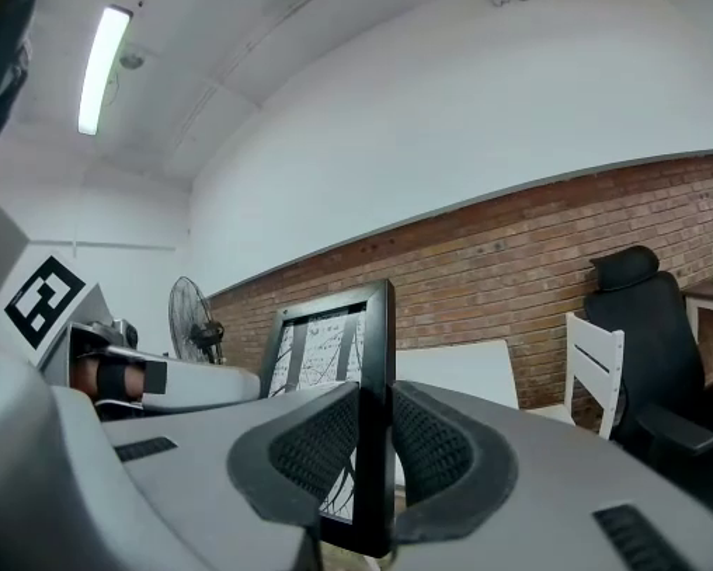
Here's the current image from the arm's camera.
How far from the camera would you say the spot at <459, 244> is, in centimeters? Approximately 98.9 cm.
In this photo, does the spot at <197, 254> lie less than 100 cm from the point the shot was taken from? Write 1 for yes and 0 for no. 0
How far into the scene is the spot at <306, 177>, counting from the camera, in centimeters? Close to 133.2 cm.
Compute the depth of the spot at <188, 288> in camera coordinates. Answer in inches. The depth is 49.9 in.
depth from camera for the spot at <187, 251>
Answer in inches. Around 99.1 in.
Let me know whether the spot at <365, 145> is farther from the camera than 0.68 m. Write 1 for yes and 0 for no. 1
